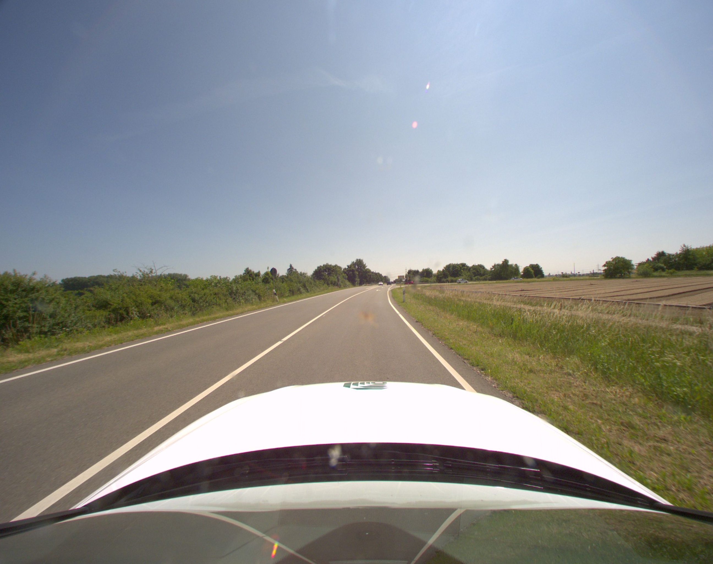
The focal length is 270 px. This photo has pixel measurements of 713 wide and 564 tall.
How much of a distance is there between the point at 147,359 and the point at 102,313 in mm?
7463

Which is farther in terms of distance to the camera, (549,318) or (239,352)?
(549,318)

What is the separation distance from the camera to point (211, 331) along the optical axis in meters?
8.46

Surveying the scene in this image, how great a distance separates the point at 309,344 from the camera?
660cm

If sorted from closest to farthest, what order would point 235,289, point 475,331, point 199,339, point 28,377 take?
point 28,377, point 199,339, point 475,331, point 235,289

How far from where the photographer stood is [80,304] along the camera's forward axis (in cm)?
925

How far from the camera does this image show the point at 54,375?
4.49 meters

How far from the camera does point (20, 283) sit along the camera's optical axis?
790 cm

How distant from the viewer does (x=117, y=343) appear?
23.1ft

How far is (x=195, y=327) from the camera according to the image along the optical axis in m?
9.34

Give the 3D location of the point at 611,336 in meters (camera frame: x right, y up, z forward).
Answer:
(4.95, -1.10, 5.27)

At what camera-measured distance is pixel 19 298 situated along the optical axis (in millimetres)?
7822

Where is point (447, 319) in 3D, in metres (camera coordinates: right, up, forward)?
(3.47, -1.53, 10.75)

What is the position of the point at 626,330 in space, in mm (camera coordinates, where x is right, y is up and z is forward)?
(4907, -905, 4946)

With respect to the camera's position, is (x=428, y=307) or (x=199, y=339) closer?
(x=199, y=339)

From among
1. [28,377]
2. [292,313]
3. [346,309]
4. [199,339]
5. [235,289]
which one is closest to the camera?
[28,377]

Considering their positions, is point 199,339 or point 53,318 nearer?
point 199,339

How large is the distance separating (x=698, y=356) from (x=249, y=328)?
1003 centimetres

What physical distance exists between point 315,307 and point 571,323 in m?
12.8

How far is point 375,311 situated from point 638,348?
402 inches

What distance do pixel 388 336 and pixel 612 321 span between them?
4895mm

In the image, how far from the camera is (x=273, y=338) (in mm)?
7471

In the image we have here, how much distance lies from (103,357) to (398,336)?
6.69 meters
